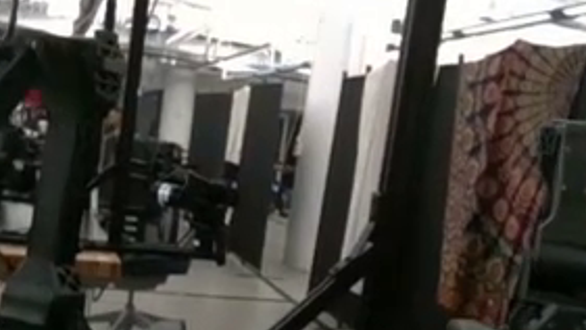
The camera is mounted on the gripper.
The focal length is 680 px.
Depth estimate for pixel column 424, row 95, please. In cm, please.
Roughly 78.6cm.
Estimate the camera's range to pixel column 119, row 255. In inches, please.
Roughly 73.1in.
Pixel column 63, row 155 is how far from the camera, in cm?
The camera is 67.0cm from pixel column 63, row 155.
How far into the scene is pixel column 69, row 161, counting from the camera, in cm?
Pixel column 69, row 161 sits about 66.8cm away.
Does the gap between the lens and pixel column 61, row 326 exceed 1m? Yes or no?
No.
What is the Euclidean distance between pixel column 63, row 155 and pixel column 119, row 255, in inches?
About 48.9in.
